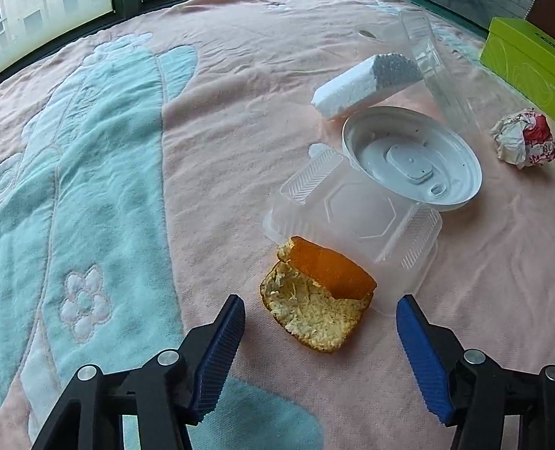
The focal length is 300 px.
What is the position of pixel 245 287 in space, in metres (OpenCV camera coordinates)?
(-0.015, 0.029, 0.137)

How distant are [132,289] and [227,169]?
0.090 m

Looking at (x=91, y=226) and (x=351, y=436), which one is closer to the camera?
(x=351, y=436)

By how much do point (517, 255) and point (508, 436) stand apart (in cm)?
11.6

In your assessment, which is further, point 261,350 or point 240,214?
point 240,214

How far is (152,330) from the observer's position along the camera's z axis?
12.3 cm

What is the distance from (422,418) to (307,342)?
0.065 metres

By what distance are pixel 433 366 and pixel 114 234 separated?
6.44 inches

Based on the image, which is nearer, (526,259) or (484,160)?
(526,259)

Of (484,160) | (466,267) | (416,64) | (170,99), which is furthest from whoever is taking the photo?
(170,99)

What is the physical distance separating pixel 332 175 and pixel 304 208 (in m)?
0.025

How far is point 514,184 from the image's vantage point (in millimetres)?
181

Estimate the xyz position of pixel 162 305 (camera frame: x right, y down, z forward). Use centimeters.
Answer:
(-5.6, 3.8, 13.0)

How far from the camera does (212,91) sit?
221mm

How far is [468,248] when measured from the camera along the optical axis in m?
0.148

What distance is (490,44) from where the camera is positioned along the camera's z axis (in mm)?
296

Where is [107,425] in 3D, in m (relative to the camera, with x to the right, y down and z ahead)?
(-0.051, 0.055, 0.059)

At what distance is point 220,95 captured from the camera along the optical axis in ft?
0.723

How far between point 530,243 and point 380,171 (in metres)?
0.122

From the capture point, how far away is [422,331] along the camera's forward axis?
0.085 meters

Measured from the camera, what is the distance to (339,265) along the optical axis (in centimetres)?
11.7

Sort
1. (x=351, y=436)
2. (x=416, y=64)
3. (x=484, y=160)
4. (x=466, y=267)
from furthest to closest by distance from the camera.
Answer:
1. (x=484, y=160)
2. (x=416, y=64)
3. (x=466, y=267)
4. (x=351, y=436)

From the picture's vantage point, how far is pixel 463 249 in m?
0.148
